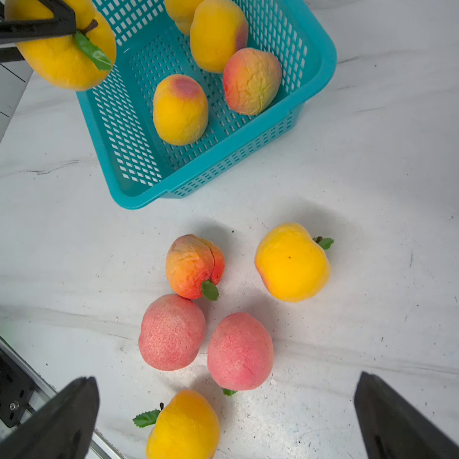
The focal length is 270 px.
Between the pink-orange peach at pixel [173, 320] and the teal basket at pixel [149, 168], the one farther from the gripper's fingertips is the teal basket.
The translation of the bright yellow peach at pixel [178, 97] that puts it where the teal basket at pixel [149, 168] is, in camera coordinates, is 1.9 in to the left, 2.8 in down and 1.8 in forward.
